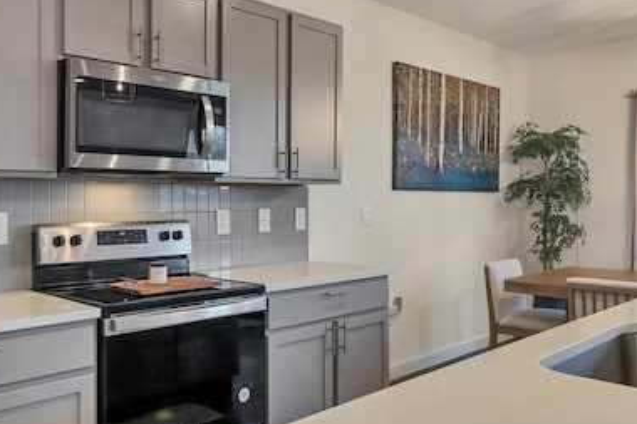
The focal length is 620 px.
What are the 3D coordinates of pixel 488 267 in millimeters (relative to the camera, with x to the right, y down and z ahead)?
(1080, 349, 4005)

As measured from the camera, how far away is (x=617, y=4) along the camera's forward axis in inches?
166

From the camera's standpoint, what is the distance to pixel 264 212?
3.35 meters

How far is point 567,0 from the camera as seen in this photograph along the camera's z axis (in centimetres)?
414

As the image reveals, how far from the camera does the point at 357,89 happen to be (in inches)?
155

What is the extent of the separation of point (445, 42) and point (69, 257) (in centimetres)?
332

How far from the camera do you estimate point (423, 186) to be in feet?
14.7

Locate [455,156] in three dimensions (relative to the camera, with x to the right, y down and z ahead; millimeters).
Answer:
(1046, -428, 4794)

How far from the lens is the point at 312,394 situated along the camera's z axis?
2.85m

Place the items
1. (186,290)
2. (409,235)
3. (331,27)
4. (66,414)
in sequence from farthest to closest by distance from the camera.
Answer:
(409,235) → (331,27) → (186,290) → (66,414)

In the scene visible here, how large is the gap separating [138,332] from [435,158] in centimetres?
298

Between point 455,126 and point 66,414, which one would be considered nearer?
point 66,414

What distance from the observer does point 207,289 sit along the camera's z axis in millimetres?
2396

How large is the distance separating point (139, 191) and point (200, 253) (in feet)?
1.48

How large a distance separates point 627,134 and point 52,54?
15.1ft

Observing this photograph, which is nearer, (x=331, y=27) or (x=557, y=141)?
(x=331, y=27)

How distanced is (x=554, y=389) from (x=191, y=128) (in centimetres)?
182

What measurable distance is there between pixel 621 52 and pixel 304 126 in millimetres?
3396

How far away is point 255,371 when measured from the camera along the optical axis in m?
2.57

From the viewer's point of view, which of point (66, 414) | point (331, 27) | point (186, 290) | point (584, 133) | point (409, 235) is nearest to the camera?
point (66, 414)

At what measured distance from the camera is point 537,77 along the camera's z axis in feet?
18.6

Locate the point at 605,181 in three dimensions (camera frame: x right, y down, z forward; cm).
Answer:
(242, -26, 532)
